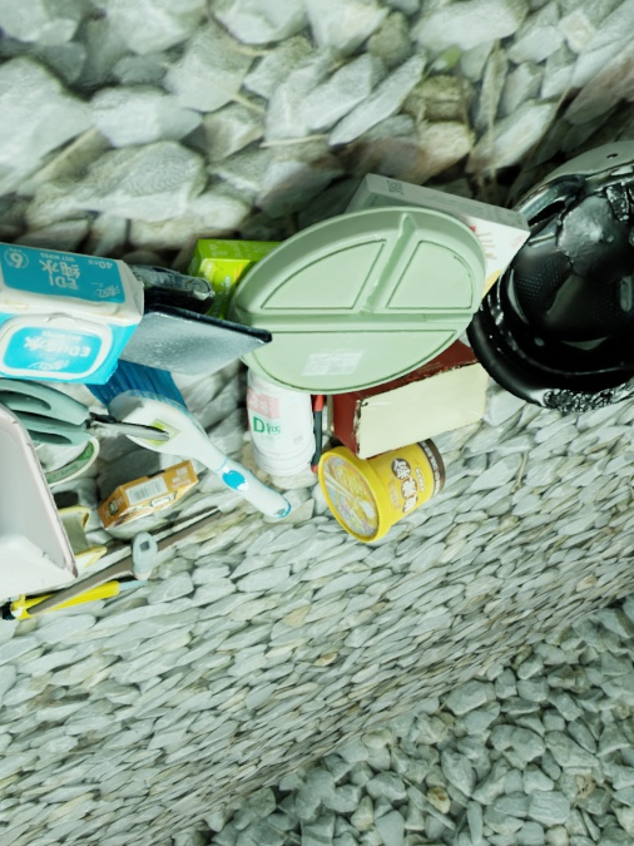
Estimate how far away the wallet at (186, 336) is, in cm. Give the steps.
Edges: (144, 312), (268, 342)
True size parallel to the image plane ~ 10.3 cm
Size in the image = sqrt((268 - 144)**2 + (342 - 312)**2) = 128 px
Focal length ~ 1150 px
Depth = focal length * true size / size in the image = 1150 * 10.3 / 128 = 92.5 cm
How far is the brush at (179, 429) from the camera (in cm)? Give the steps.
Edges: (121, 360), (270, 520)
True size parallel to the image plane ~ 20.2 cm
Size in the image = sqrt((270 - 121)**2 + (520 - 360)**2) = 219 px
Depth = focal length * true size / size in the image = 1150 * 20.2 / 219 = 106.1 cm
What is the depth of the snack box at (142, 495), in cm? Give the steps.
Edges: (98, 514), (198, 475)
True size parallel to the image plane ~ 10.8 cm
Size in the image = sqrt((198 - 98)**2 + (514 - 475)**2) = 107 px
Depth = focal length * true size / size in the image = 1150 * 10.8 / 107 = 116.1 cm
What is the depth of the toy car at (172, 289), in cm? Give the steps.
Edges: (136, 278), (213, 287)
True size parallel to the image plane ~ 6.1 cm
Size in the image = sqrt((213 - 136)**2 + (287 - 278)**2) = 78 px
Depth = focal length * true size / size in the image = 1150 * 6.1 / 78 = 89.9 cm
